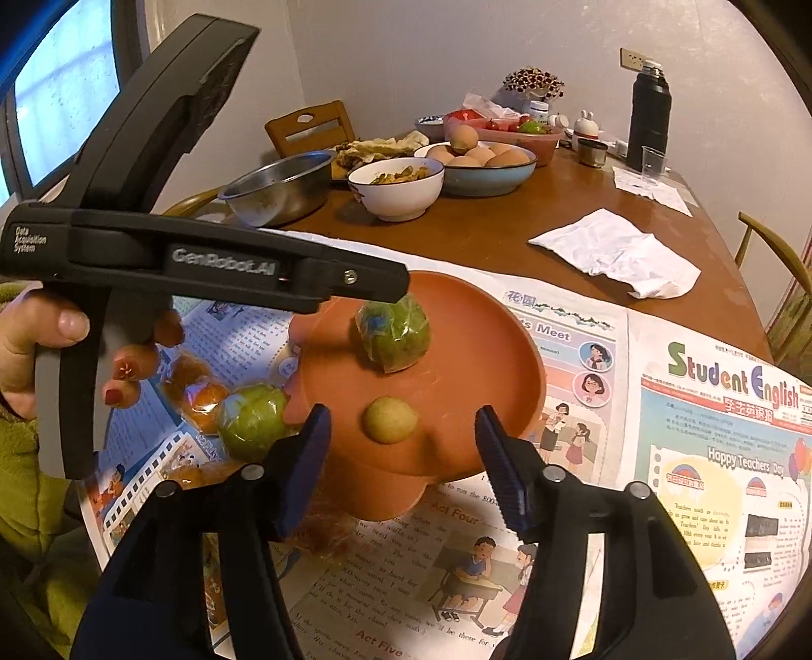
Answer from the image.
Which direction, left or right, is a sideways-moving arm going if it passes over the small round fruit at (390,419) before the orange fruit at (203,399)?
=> Left
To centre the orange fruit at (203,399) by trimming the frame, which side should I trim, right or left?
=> Right
